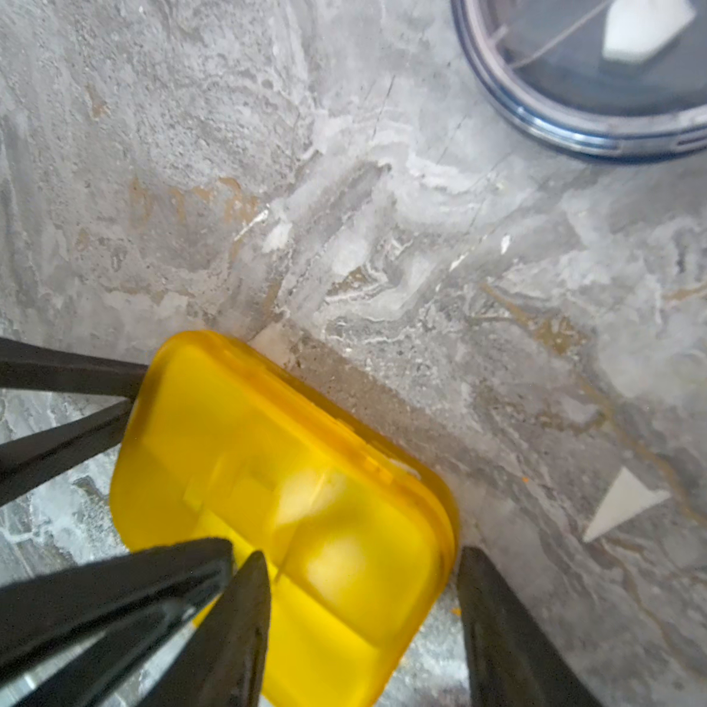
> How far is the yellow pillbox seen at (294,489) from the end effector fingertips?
About 1.1 in.
